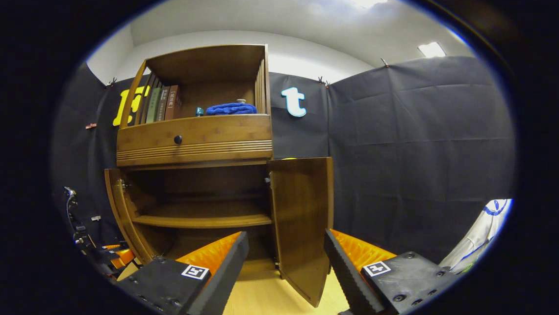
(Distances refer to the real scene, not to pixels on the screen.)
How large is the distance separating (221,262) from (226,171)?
0.741 metres

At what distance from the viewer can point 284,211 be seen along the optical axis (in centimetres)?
38.7

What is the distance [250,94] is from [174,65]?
1.629 ft

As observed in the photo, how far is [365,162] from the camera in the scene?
0.959 m

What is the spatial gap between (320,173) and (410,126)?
0.877 meters

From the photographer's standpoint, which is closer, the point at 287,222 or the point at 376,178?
the point at 287,222

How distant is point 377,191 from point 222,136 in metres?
0.960

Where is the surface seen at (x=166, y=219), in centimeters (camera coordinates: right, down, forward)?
(-42.3, 25.6, 43.2)

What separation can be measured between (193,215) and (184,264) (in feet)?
1.829

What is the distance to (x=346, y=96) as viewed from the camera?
1120 mm

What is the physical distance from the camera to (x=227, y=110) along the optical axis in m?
0.518

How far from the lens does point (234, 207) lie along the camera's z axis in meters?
0.635

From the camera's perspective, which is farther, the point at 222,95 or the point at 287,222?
the point at 222,95

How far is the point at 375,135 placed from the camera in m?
0.903

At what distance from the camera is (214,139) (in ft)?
1.410

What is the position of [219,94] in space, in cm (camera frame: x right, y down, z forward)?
(-34.9, -41.7, 79.7)

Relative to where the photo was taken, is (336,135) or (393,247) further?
(336,135)

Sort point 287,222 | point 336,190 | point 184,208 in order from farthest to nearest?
1. point 336,190
2. point 184,208
3. point 287,222

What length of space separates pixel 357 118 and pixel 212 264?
1.213 m

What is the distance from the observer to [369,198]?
35.32 inches

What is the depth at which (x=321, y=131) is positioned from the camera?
4.025 ft

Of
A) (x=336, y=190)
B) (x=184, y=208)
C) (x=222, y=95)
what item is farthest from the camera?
(x=336, y=190)

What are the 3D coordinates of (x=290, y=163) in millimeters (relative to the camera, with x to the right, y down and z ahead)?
(23, 14, 334)
